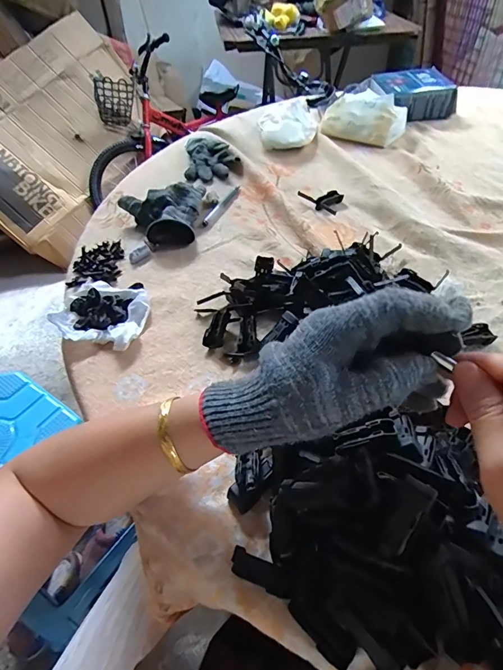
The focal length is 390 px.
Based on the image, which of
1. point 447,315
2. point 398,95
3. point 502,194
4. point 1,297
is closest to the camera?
point 447,315

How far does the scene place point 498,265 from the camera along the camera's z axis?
0.492m

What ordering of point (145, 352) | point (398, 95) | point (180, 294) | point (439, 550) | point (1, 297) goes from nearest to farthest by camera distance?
point (439, 550), point (145, 352), point (180, 294), point (398, 95), point (1, 297)

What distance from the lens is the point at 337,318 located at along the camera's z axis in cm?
21.8

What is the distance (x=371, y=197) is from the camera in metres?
0.612

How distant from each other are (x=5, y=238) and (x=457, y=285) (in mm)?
2488

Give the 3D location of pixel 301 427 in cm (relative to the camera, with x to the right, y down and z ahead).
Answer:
(2.8, 5.2, 22.1)

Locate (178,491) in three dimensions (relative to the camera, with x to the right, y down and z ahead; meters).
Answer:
(-0.059, 0.127, 0.319)

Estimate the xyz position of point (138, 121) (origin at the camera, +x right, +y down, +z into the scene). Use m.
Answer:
(-0.603, -1.138, 2.095)

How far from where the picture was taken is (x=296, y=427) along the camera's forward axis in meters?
0.222

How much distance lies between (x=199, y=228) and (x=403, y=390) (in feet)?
1.460

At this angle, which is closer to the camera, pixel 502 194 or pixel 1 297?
pixel 502 194

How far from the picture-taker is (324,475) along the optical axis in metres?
0.277

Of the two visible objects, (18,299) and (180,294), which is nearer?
(180,294)

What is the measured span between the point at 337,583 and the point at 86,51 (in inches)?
104.99

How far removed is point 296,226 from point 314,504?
15.80 inches

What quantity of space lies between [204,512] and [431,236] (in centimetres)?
44.0

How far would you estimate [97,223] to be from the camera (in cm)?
61.9

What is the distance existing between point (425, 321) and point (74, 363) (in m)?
0.355

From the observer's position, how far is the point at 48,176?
76.79 inches

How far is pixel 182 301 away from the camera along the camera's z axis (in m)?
0.480

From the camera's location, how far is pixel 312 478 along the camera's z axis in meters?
0.282

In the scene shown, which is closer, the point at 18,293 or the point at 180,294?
the point at 180,294
